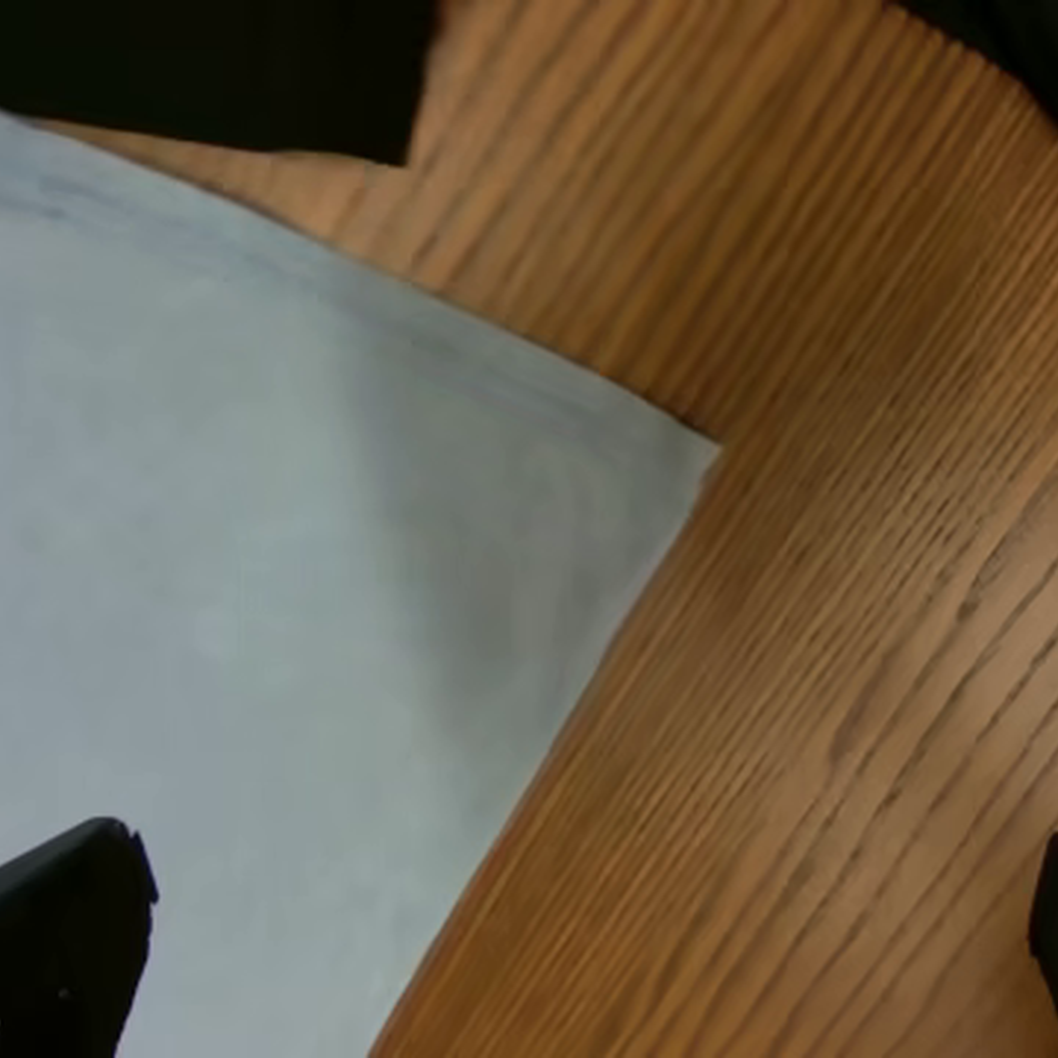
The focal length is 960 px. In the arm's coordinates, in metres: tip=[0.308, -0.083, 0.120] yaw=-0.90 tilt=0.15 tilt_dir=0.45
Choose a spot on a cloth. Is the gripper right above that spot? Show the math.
Cloth: at (166, 539)
Spot straight below the gripper: (575, 526)
Error right in the picture ≈ -0.093 m
Error up in the picture ≈ -0.005 m
Picture right, in the arm's axes = (cos(yaw), sin(yaw)) = (cos(-0.90), sin(-0.90)) = (0.622, -0.783)
Picture up, in the arm's axes = (-sin(yaw), cos(yaw)) = (0.783, 0.622)
Move = error right × picture right + error up × picture up = -0.093 × (0.622, -0.783) + (-0.005) × (0.783, 0.622) = (-0.062, 0.070) m
Target = tip + move = (0.308, -0.083) + (-0.062, 0.070) = (0.246, -0.013) m
Length of the move = √((-0.062)² + 0.070²) = 0.094 m
Lined up (within 0.02 m)? 0.094 ≥ 0.02, so no
